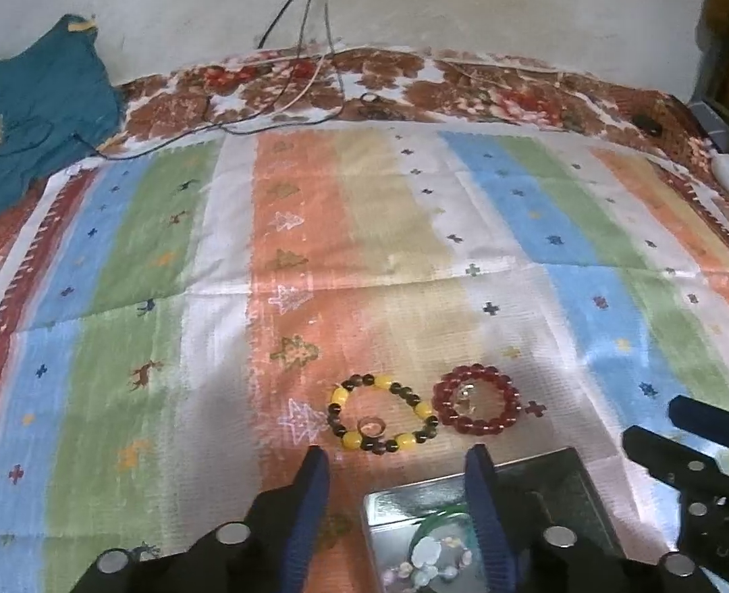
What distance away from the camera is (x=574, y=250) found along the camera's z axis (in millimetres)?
479

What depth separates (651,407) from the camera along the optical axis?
316mm

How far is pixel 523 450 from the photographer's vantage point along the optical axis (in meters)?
0.289

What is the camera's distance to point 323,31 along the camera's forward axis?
2.866 feet

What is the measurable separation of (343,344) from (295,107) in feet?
1.900

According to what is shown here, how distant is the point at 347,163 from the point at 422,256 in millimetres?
229

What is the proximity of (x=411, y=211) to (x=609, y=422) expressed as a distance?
0.334m

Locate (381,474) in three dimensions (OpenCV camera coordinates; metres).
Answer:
(0.011, 0.126, 0.276)

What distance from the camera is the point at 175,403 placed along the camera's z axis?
304mm

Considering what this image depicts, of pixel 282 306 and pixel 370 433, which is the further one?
pixel 282 306

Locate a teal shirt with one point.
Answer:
(38, 107)

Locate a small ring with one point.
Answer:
[372, 428]

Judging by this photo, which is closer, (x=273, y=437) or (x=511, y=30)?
(x=273, y=437)

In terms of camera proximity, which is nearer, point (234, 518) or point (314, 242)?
point (234, 518)

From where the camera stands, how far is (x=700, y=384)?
0.338 meters

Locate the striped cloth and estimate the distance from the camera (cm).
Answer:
(152,263), 42.7 cm

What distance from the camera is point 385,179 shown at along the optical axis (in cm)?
56.3

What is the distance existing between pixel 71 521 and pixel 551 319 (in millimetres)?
466

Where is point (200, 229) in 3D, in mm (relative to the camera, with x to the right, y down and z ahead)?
(-198, -84, 471)

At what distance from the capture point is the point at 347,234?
18.53 inches

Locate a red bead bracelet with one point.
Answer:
(476, 399)
